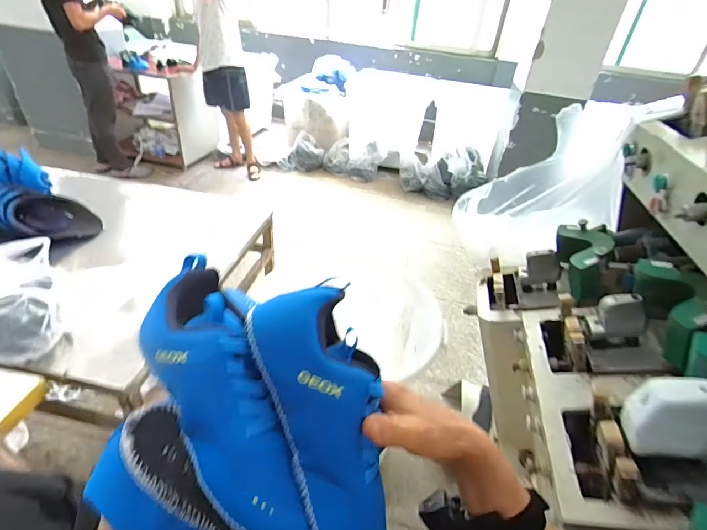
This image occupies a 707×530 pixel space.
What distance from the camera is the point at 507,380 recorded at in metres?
1.18

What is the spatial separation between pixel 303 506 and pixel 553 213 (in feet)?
3.97

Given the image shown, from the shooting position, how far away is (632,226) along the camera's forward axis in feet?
3.68

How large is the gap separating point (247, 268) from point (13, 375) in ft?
2.33

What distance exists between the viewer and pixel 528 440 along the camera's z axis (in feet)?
3.89

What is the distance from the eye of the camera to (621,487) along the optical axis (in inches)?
24.48

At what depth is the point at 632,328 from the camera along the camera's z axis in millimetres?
833

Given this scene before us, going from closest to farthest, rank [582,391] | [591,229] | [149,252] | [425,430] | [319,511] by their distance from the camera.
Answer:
1. [319,511]
2. [425,430]
3. [582,391]
4. [591,229]
5. [149,252]

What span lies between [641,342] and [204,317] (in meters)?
0.99

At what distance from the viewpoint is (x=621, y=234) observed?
112.8 centimetres

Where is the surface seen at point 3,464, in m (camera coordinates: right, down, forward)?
(-0.595, 0.338, 0.657)

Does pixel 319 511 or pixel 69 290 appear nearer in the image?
pixel 319 511

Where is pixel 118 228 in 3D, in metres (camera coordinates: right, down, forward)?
(-1.502, -0.231, 2.474)

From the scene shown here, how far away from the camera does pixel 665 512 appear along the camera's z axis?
62.5 cm

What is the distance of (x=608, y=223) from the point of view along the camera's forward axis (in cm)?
113.9

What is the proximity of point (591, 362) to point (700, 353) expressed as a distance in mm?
228

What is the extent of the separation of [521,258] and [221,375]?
1133 mm

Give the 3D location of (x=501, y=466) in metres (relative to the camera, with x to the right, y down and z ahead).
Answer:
(0.126, 0.171, 0.328)

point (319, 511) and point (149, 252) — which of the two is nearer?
point (319, 511)

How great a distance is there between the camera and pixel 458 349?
2.14 metres

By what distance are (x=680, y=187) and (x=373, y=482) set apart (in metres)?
0.83

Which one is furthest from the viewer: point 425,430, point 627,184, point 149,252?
point 149,252

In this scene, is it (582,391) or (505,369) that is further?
(505,369)
